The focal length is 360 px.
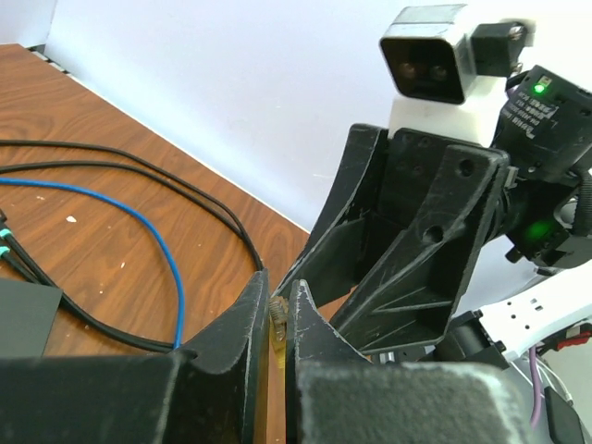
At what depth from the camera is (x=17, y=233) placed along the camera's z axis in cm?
34.7

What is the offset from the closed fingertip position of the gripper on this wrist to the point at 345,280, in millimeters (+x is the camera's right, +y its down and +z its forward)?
(34, 9, 66)

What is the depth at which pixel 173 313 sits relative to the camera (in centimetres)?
38.9

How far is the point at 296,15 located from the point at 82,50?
386 mm

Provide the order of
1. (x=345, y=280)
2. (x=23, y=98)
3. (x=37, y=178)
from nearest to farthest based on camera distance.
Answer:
(x=345, y=280) → (x=37, y=178) → (x=23, y=98)

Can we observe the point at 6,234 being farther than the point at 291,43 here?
No

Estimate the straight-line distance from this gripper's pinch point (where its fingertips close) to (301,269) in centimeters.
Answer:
3.7

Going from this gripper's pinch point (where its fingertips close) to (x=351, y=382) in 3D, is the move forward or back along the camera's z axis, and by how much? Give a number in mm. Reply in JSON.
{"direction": "back", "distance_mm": 115}

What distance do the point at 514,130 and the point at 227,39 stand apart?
53.1 centimetres

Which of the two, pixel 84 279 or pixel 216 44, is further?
pixel 216 44

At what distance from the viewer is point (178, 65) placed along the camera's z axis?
62.9 cm

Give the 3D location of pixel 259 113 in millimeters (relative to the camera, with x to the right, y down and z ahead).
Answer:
(-78, -203, 657)

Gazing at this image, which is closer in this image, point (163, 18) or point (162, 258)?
point (162, 258)

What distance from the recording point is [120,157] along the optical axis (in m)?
0.519

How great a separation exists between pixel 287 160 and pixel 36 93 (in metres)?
0.402

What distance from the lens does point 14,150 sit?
0.416 metres

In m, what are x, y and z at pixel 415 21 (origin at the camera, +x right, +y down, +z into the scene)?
(0.053, -0.095, 0.166)

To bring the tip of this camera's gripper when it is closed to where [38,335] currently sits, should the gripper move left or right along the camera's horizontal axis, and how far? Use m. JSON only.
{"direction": "left", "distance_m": 0.195}

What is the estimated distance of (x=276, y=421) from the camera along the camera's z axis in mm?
372

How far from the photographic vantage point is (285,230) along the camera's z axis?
64.8 cm

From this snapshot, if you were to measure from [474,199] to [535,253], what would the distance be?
0.136m

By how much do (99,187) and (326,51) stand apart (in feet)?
1.340

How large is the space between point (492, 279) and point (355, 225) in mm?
705

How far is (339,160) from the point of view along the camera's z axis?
2.252ft

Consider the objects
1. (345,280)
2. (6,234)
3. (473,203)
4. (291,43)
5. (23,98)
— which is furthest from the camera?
(291,43)

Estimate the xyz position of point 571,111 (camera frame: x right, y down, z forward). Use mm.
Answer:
(145, -61, 193)

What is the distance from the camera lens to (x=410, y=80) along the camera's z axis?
0.182m
